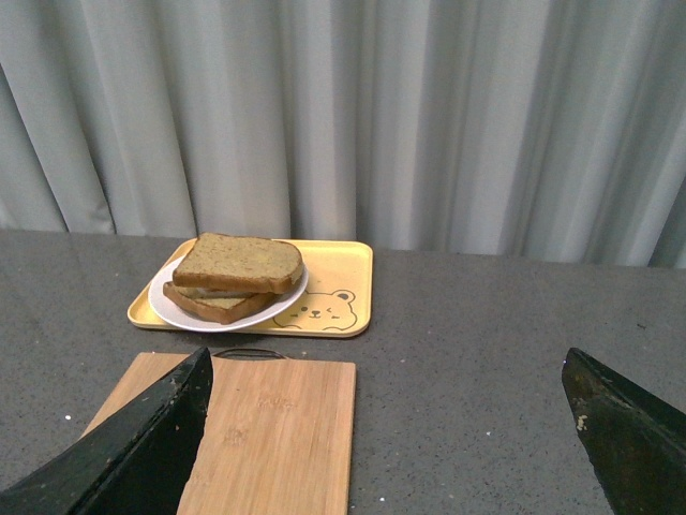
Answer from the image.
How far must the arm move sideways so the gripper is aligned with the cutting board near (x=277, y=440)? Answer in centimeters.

Left: 6.6 cm

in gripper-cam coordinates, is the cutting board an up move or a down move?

Down

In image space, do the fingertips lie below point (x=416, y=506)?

No

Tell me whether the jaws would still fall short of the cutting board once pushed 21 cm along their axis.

No

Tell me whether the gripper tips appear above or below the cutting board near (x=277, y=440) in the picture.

Above

